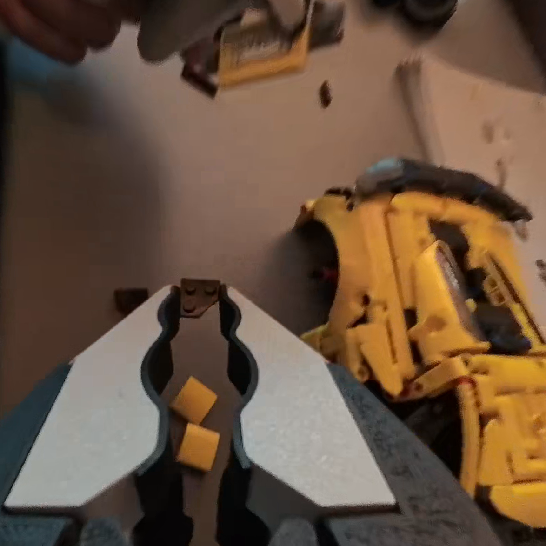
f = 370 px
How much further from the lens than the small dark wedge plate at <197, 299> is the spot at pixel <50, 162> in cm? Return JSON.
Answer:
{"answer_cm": 3.5}
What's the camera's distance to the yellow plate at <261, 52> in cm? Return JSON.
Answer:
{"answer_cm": 11.0}
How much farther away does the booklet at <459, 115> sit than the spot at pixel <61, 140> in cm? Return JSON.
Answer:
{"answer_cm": 16.2}
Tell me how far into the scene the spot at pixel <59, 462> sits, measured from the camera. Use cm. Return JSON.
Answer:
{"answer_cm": 5.9}
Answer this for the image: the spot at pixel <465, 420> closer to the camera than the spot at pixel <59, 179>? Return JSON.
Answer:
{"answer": true}
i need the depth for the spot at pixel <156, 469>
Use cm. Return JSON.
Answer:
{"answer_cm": 6.3}
